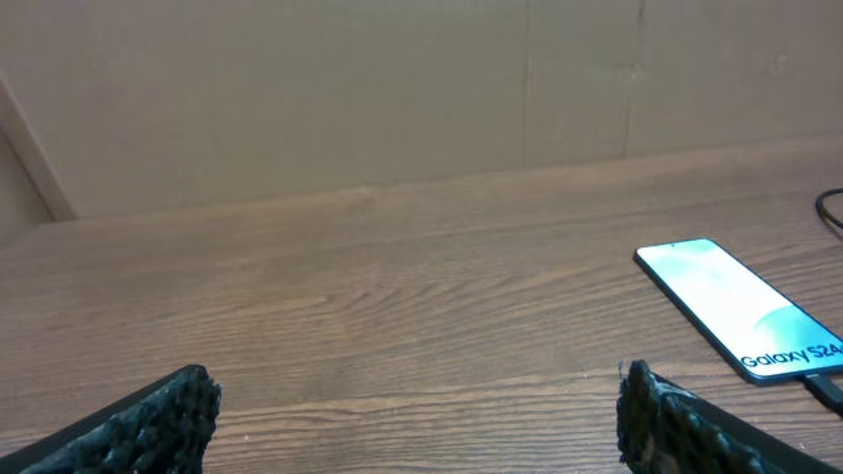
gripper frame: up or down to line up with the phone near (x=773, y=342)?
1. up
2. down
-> 2.
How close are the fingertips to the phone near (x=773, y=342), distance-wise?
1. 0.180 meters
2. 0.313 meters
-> 2.
